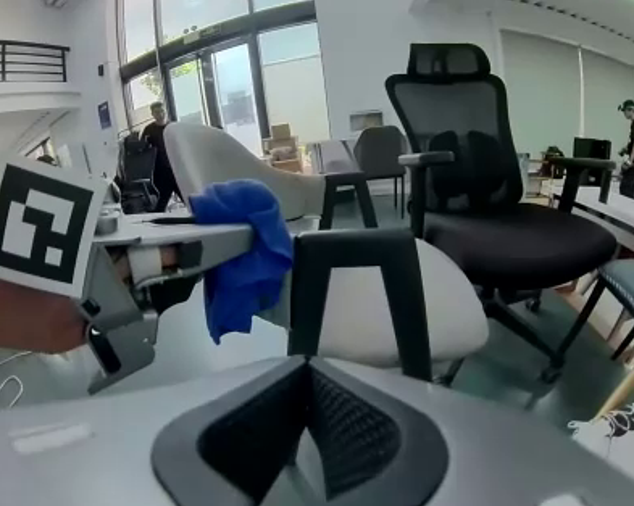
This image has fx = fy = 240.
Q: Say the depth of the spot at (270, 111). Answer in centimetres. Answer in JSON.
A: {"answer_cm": 301}
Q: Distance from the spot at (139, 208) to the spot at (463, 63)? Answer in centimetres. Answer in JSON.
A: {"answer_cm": 289}
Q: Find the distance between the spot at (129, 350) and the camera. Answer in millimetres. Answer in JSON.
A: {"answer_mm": 133}
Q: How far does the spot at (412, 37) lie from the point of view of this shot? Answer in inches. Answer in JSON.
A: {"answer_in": 86}
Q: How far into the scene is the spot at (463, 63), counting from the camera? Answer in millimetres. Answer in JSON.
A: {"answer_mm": 743}
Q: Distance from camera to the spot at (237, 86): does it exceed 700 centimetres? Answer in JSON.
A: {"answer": false}
